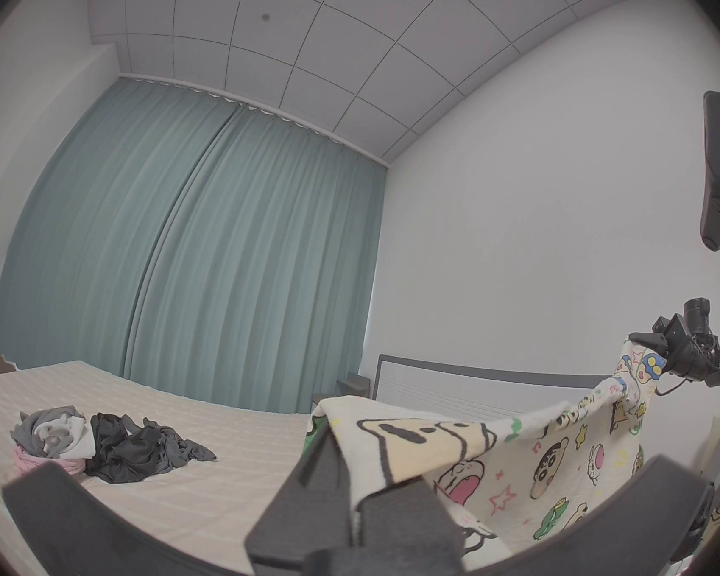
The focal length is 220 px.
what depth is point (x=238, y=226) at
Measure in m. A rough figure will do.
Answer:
1.5 metres
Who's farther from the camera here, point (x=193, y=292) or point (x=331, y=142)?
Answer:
point (x=331, y=142)
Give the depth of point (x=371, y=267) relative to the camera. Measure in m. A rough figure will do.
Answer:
2.0 metres
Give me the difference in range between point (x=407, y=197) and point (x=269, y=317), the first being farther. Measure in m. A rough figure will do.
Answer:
0.4 metres
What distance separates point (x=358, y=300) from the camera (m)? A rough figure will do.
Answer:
1.9 metres
